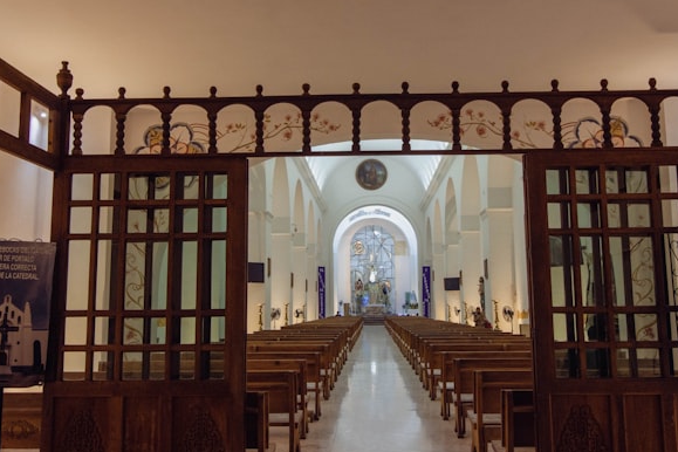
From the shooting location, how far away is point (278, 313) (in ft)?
67.9

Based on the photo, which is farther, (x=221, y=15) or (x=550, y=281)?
(x=221, y=15)

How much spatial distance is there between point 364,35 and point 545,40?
180cm

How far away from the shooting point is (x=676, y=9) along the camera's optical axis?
6203mm

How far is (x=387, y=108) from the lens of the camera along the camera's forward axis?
31.5ft

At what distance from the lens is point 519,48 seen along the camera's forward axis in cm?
711

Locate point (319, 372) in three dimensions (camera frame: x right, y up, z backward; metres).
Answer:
(-0.27, -2.00, -9.75)

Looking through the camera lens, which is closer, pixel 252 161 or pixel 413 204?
pixel 252 161

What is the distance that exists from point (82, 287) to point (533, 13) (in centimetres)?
466

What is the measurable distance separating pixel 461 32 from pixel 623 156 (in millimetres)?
2215

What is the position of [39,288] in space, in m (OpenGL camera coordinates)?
(-2.10, -0.44, -4.99)

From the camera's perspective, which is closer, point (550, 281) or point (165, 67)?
point (550, 281)

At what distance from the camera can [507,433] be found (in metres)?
5.25

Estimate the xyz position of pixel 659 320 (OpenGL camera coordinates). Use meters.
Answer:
(2.30, -0.67, -5.10)

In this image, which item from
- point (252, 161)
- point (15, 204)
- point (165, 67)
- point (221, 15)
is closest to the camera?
point (221, 15)

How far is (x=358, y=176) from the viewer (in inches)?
1228

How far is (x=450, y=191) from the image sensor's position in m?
23.7

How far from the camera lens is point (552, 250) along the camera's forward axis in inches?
207

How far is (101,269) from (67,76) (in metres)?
1.50

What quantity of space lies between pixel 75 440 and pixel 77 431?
68 mm

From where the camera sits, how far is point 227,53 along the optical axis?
7167mm

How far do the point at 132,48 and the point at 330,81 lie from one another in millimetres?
2222

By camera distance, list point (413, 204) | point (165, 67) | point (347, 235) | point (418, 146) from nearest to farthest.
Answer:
point (165, 67) → point (418, 146) → point (413, 204) → point (347, 235)
